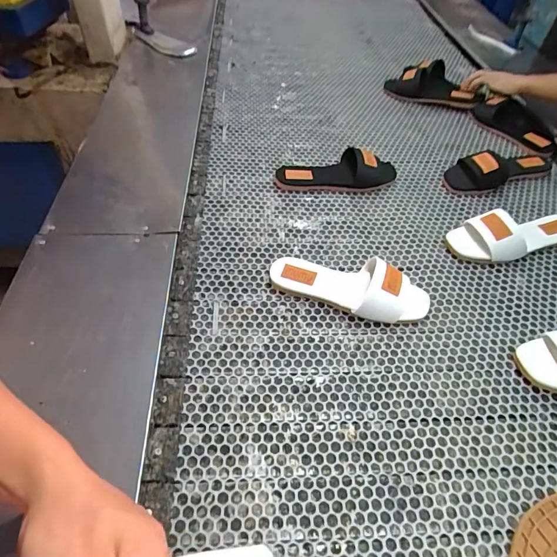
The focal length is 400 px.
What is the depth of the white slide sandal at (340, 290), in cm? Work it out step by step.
Opposite edges: (274, 260), (428, 312)
Physical size ≈ 26.0 cm
Size in pixels = √((428 - 274)² + (312 - 260)²) = 163 px
Depth = focal length × physical size / size in pixels = 400 × 26.0 / 163 = 63.8 cm
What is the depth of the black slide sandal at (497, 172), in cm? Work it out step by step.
Opposite edges: (444, 185), (543, 157)
Physical size ≈ 22.4 cm
Size in pixels = √((543 - 444)² + (185 - 157)²) = 103 px
Depth = focal length × physical size / size in pixels = 400 × 22.4 / 103 = 87.0 cm
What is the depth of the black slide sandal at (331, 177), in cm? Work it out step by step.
Opposite edges: (275, 172), (396, 172)
Physical size ≈ 25.7 cm
Size in pixels = 396 - 275 = 121 px
Depth = focal length × physical size / size in pixels = 400 × 25.7 / 121 = 85.0 cm
